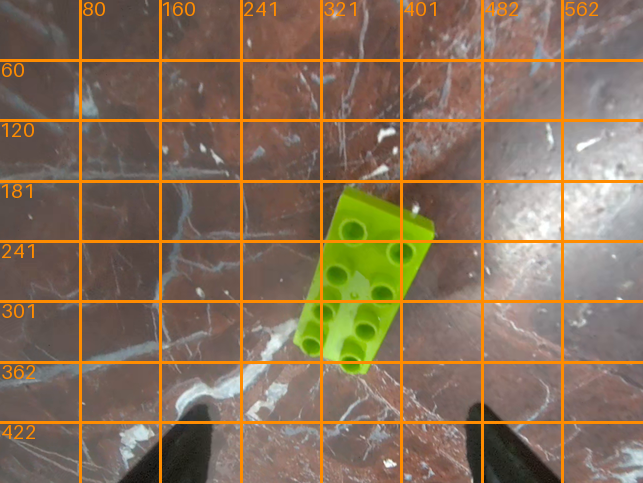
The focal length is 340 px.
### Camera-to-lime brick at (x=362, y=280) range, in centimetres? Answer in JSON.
{"estimate_cm": 11.6}

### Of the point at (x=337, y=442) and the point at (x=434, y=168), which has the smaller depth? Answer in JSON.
{"estimate": "point at (x=434, y=168)"}

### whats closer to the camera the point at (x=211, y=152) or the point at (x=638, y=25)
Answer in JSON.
{"estimate": "point at (x=638, y=25)"}

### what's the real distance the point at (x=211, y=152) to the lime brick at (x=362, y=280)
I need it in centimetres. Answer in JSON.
{"estimate_cm": 6.8}

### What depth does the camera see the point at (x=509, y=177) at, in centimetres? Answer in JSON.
{"estimate_cm": 9.8}

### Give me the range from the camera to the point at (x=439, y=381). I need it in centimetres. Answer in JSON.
{"estimate_cm": 13.7}

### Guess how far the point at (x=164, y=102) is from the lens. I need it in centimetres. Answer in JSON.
{"estimate_cm": 11.8}

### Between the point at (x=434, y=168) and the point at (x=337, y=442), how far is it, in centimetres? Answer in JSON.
{"estimate_cm": 13.6}

